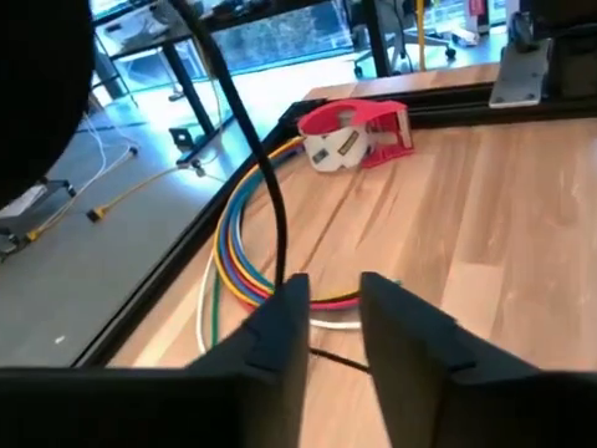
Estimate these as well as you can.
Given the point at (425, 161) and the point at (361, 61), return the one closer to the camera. the point at (425, 161)
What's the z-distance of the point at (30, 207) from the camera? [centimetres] 272cm
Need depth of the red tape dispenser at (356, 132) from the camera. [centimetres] 46cm
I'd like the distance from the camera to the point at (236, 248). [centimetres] 42cm
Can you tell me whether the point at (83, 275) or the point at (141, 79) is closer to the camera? the point at (83, 275)
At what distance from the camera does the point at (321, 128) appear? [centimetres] 51cm
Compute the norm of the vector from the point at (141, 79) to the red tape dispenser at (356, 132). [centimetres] 431cm
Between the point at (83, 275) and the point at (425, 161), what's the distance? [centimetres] 207cm
